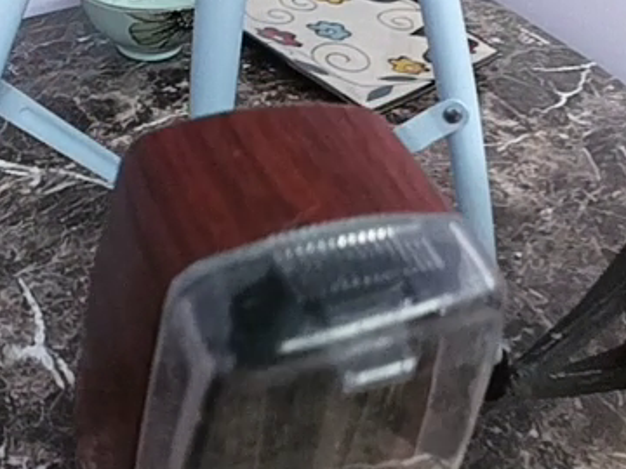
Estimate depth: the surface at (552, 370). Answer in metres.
0.206 m
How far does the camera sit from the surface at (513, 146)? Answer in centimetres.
45.2 cm
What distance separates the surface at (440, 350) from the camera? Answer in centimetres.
6.3 cm
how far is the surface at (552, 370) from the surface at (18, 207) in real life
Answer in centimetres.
28.7 cm
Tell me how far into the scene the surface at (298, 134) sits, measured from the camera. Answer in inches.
2.8 in
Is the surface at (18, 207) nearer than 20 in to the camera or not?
Yep
